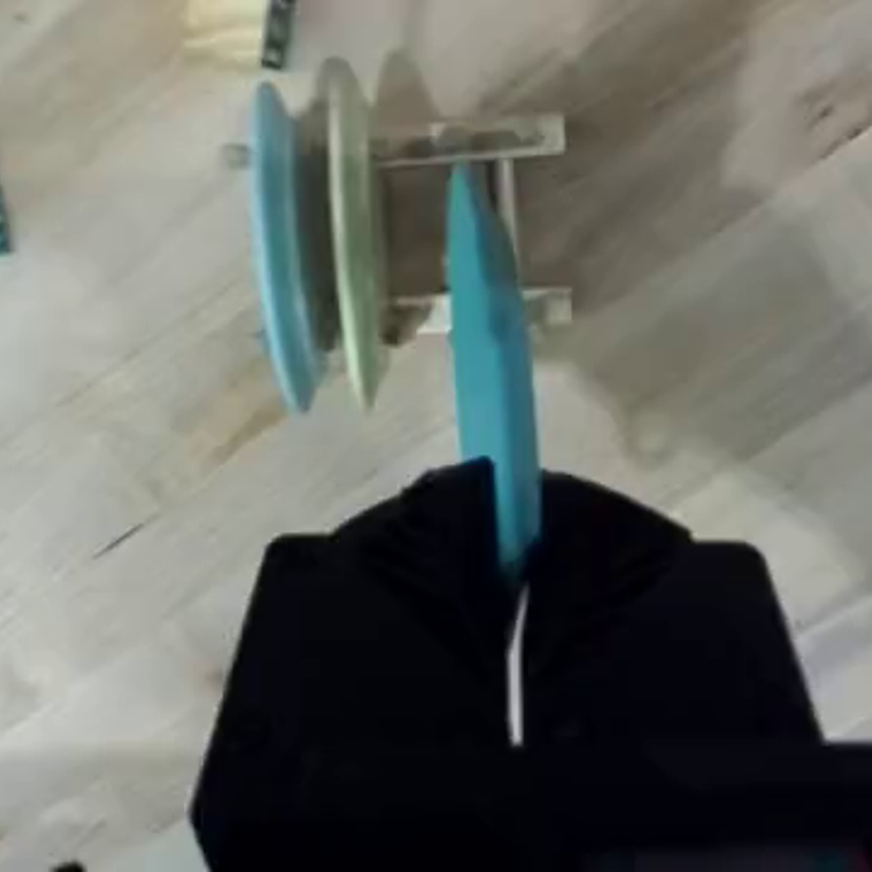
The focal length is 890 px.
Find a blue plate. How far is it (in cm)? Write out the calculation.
Location: (296, 359)
Edges: (263, 83), (301, 410)
Span in the image = sqrt((301 - 263)**2 + (410 - 83)**2) = 329 px
True span ~ 10.6 cm
Depth = focal length * true span / span in the image = 890 * 10.6 / 329 = 28.7 cm
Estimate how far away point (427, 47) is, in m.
0.353
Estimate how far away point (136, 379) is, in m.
0.398
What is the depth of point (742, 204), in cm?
36.2
